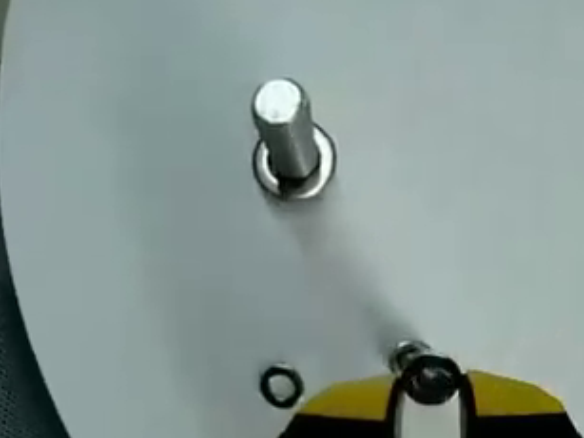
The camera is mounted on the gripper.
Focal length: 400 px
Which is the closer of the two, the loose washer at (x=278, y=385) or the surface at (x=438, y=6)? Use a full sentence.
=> Of the loose washer at (x=278, y=385) and the surface at (x=438, y=6), the shallower in depth is the loose washer at (x=278, y=385).
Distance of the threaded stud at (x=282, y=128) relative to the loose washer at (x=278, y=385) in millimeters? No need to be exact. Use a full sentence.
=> The Euclidean distance from the loose washer at (x=278, y=385) to the threaded stud at (x=282, y=128) measures 110mm.
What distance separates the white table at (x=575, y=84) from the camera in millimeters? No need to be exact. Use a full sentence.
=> From where the picture was taken, the white table at (x=575, y=84) is about 181mm away.
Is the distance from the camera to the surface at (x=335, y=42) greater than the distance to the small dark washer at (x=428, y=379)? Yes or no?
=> Yes
